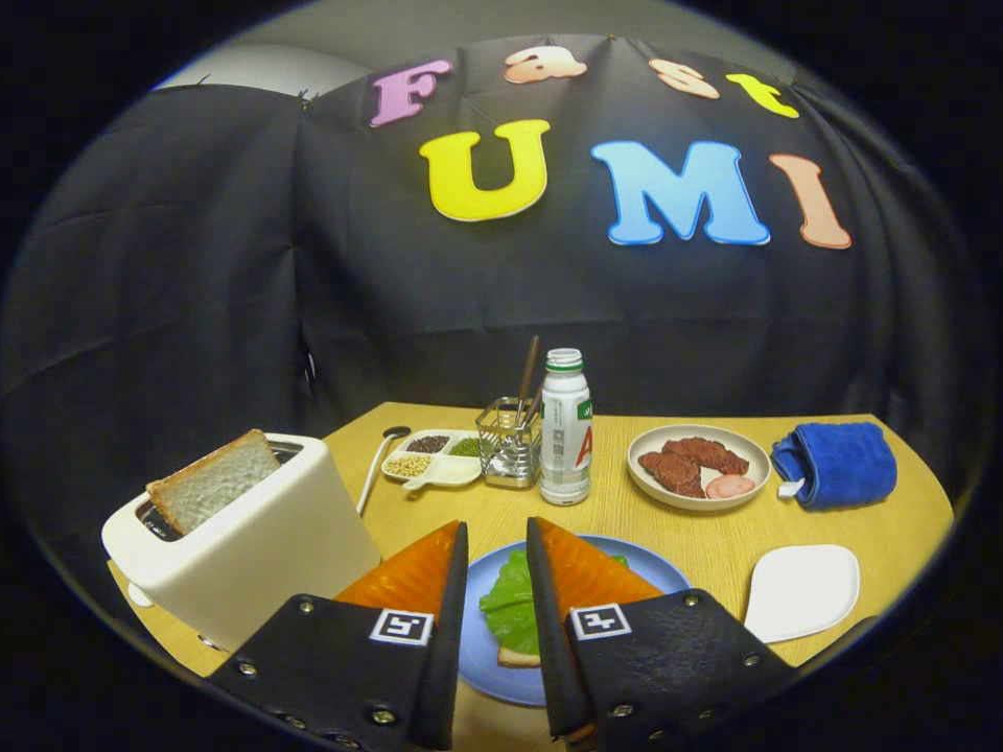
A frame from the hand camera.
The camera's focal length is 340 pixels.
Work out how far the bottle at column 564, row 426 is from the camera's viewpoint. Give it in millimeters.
348 millimeters.
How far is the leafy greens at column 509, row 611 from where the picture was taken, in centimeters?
20.9 centimeters.
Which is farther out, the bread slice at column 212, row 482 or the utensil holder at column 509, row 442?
The utensil holder.
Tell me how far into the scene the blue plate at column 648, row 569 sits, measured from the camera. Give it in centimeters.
23.6 centimeters.
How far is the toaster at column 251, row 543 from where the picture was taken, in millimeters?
141 millimeters.
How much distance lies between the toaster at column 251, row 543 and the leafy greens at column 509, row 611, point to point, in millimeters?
190 millimeters.
